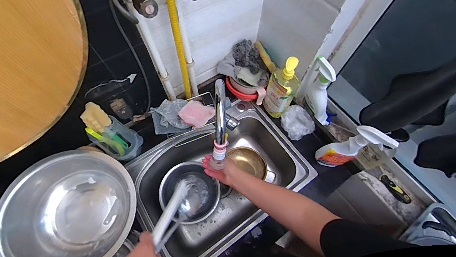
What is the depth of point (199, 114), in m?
0.63
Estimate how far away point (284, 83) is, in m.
0.68
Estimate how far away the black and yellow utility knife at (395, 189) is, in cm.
71.2
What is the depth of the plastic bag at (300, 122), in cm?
78.9
